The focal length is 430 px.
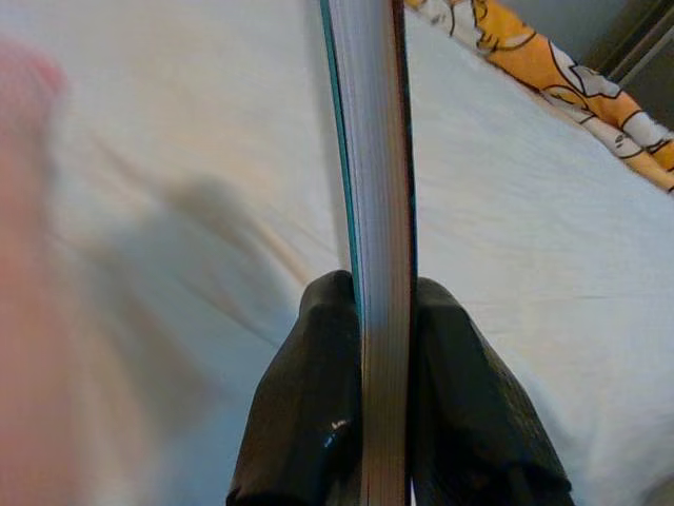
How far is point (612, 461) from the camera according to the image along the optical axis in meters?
0.36

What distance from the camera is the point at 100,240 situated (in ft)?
0.84

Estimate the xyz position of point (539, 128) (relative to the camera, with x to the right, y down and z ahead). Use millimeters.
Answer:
(380, -238, 812)

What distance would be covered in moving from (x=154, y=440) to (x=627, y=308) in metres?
0.52

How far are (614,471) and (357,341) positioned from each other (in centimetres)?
39.8

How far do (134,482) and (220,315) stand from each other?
0.10 m

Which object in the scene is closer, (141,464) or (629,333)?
(141,464)

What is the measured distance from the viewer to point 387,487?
7.8 cm

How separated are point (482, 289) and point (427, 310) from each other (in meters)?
0.35

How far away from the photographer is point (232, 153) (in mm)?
369

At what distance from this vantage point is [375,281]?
7.2 centimetres

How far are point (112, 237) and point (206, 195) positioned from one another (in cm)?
8.1

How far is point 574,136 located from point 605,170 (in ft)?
0.31

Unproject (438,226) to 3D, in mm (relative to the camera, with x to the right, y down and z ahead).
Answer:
(100, -28, 434)

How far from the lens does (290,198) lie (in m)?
0.36

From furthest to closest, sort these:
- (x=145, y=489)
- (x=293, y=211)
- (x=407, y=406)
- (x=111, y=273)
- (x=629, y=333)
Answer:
(x=629, y=333) → (x=293, y=211) → (x=111, y=273) → (x=145, y=489) → (x=407, y=406)

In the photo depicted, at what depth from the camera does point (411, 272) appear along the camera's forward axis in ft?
0.24

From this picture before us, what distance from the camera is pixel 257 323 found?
26.7cm

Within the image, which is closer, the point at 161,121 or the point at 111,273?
the point at 111,273

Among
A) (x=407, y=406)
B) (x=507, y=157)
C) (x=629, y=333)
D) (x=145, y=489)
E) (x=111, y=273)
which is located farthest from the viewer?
(x=507, y=157)

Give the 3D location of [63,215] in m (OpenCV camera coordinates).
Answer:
(-0.164, -0.023, 0.257)

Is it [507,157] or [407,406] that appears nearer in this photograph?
[407,406]

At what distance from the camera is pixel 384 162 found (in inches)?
2.83
